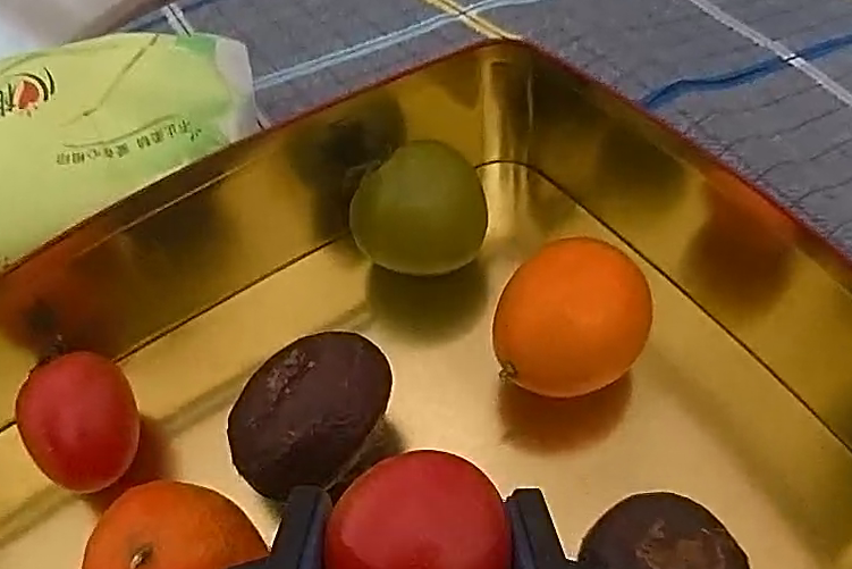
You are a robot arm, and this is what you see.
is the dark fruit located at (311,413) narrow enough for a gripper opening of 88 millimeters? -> yes
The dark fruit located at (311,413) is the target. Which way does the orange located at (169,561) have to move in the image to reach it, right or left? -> right
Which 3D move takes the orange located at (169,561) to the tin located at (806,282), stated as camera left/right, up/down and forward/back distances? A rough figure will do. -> right 135 millimeters, then up 54 millimeters, then forward 20 millimeters
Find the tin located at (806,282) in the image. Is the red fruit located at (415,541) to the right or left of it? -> left
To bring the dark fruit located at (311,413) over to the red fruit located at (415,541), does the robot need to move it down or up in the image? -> down
